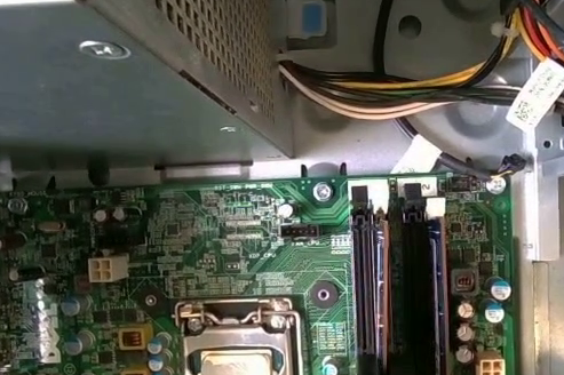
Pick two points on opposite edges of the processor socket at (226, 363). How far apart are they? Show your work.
Real span ≈ 4.9 cm
Endpoints: (185, 369), (298, 355)
Span in the image = sqrt((298 - 185)^2 + (369 - 355)^2) = 114 px
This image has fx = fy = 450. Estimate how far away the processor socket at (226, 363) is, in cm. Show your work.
Depth = focal length * real span / span in the image = 450 * 4.9 / 114 = 19.3 cm
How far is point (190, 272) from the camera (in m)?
0.193
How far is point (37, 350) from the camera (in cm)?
19.7
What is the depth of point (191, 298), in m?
0.193
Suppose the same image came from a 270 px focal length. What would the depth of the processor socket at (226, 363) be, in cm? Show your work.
Depth = focal length * real span / span in the image = 270 * 4.9 / 114 = 11.6 cm
